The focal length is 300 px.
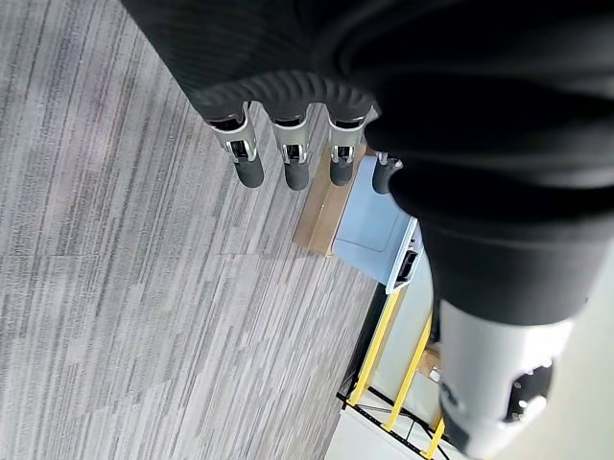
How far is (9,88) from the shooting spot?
0.355 m

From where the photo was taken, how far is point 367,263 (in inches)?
33.63

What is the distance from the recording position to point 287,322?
3.700 ft

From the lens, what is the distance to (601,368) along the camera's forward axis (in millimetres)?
1741

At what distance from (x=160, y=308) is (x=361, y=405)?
6.389 feet

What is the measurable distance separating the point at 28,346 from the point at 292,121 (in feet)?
1.977

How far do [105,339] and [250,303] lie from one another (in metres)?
0.390

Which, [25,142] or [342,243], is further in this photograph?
[342,243]

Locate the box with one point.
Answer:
(377, 227)

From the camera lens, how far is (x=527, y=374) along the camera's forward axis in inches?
2.51

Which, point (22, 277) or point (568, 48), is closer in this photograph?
point (568, 48)

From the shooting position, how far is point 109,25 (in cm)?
40.4

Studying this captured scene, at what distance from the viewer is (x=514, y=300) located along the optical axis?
5.7 centimetres

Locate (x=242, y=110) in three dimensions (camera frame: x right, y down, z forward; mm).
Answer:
(-28, -54, 118)

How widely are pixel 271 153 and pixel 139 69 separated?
0.324m

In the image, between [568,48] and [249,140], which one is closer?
[568,48]

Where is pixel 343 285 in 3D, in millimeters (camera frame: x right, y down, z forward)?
(156, 195, 1538)

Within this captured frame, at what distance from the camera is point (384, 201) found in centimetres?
81.7
